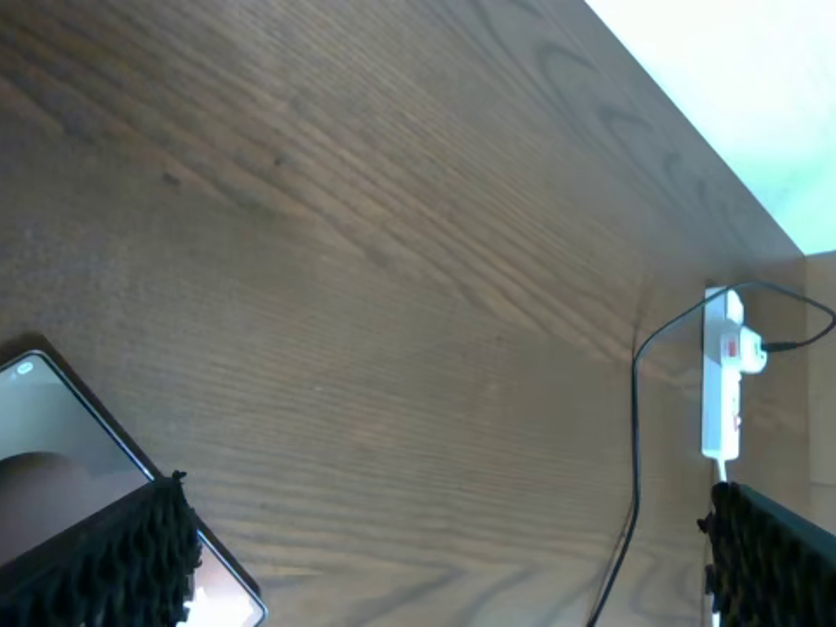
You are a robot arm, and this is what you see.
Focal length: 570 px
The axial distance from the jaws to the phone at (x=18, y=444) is 10 centimetres.
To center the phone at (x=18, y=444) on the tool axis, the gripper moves 18 centimetres left and 7 centimetres down.
